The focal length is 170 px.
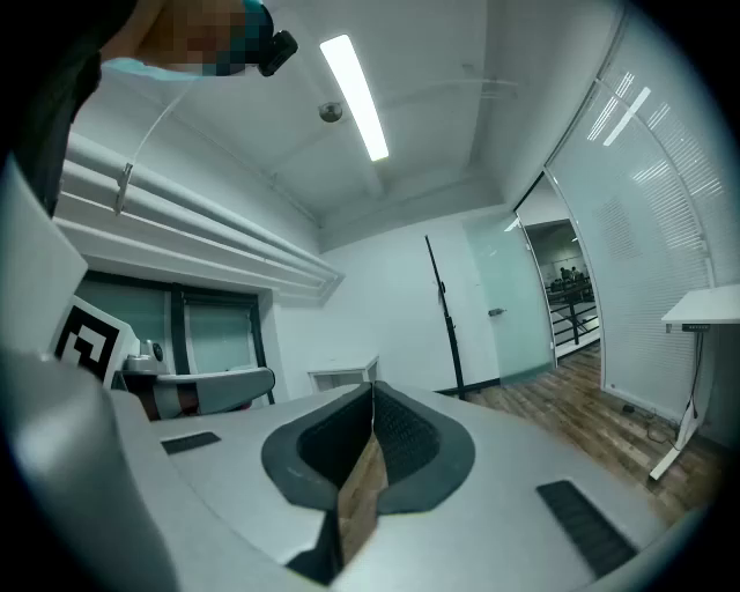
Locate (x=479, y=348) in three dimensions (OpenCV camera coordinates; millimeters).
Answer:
(1426, 682, 2047)

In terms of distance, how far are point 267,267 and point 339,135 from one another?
5.988ft

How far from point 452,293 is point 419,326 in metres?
0.643

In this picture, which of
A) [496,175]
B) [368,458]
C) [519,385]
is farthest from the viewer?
[496,175]

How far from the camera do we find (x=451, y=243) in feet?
7.494

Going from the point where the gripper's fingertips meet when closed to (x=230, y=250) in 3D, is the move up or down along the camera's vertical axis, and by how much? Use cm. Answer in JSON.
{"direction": "up", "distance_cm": 50.0}

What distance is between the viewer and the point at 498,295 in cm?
201.6

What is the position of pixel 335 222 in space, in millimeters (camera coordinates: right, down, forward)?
(-641, -1349, 2980)

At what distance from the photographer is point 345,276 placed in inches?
107.30

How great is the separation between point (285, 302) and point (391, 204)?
2.249 meters

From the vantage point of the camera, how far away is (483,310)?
6.788 feet

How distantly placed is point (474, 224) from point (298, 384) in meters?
3.160

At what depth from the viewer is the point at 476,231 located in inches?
85.67

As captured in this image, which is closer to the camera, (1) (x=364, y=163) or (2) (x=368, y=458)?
(2) (x=368, y=458)

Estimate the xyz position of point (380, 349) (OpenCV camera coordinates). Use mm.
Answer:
(138, 759, 2448)

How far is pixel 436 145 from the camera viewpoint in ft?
6.625

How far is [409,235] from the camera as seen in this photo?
248.1cm

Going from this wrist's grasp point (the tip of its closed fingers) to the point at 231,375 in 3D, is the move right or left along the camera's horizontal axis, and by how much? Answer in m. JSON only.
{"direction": "left", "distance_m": 0.120}

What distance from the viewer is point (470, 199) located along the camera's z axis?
7.657ft

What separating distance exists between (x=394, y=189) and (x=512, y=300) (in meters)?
2.520

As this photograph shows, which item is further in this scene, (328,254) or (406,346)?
(328,254)

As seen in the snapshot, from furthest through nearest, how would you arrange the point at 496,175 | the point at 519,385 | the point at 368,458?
1. the point at 496,175
2. the point at 519,385
3. the point at 368,458

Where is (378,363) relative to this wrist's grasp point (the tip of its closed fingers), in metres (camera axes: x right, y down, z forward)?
(0.113, 0.914, 2.332)

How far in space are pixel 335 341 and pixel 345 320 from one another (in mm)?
369

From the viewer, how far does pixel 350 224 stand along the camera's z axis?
2900mm

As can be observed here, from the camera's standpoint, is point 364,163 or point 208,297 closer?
point 208,297

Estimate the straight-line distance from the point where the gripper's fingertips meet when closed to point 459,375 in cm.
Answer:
111.3
